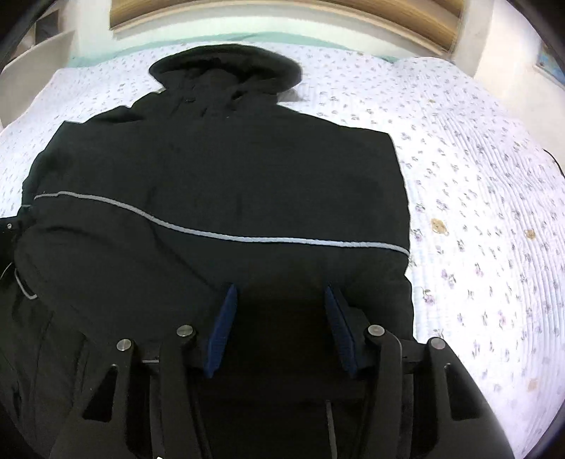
Need the farther of the spot at column 140, row 334 and the spot at column 250, row 195 from the camera. the spot at column 250, row 195
Where in the image can you see the jacket? column 219, row 176
